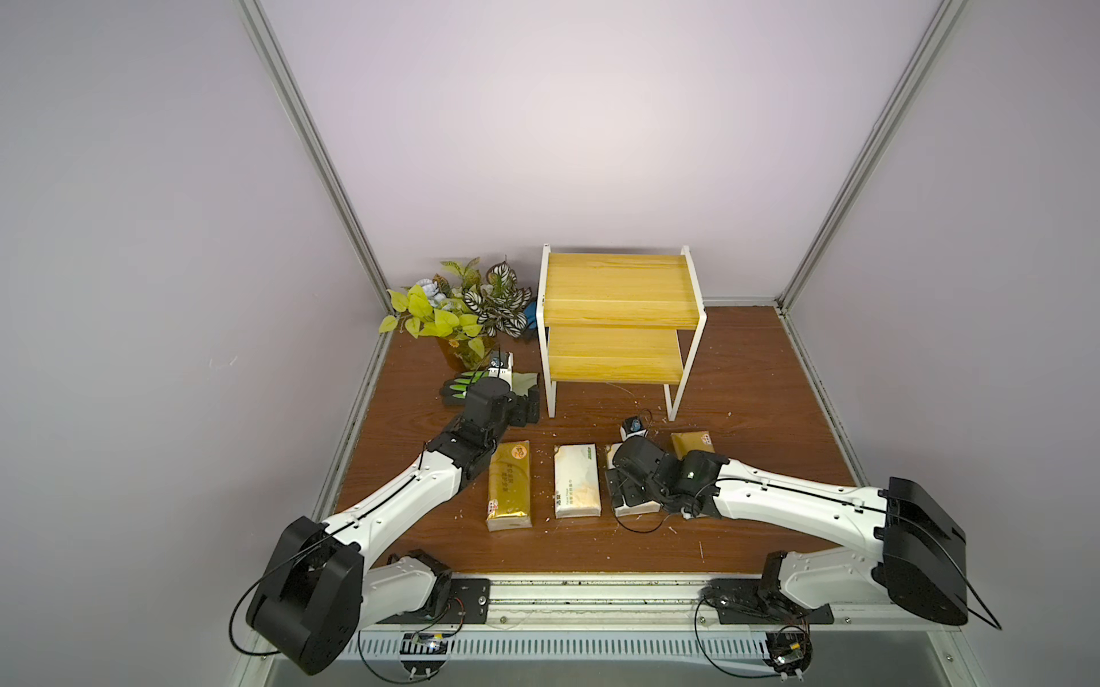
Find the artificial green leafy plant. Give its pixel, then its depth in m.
(464, 301), 0.848 m
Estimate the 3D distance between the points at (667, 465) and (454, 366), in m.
0.66
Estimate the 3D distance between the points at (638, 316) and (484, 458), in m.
0.36
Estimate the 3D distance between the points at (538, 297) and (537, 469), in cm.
39.6
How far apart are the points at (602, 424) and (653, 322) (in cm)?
34.4
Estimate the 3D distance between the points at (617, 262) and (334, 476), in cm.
80.7
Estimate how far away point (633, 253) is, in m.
1.15
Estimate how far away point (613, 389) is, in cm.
105.0
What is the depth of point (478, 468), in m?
0.62
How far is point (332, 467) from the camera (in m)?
0.98
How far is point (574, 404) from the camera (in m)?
1.02
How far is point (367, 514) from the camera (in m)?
0.47
